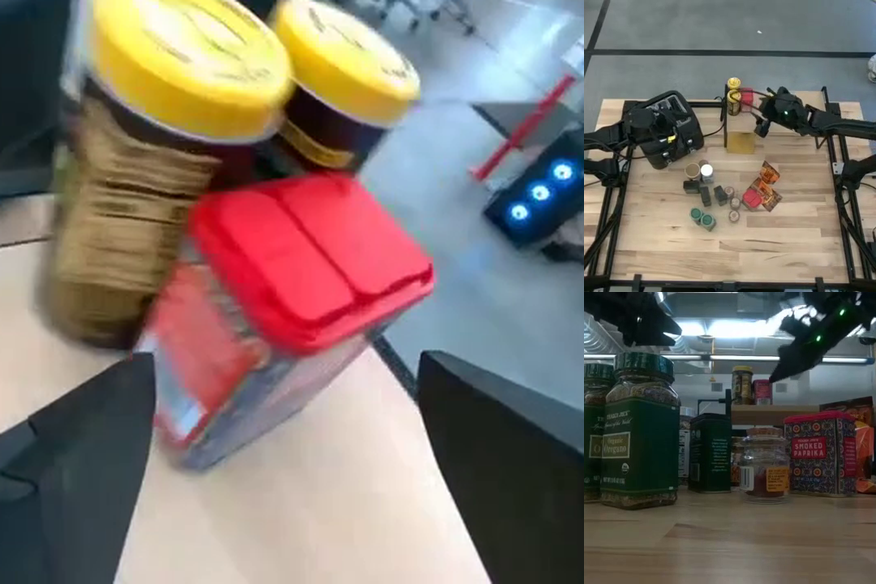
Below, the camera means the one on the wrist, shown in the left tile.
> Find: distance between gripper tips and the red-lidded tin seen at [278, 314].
1.5 centimeters
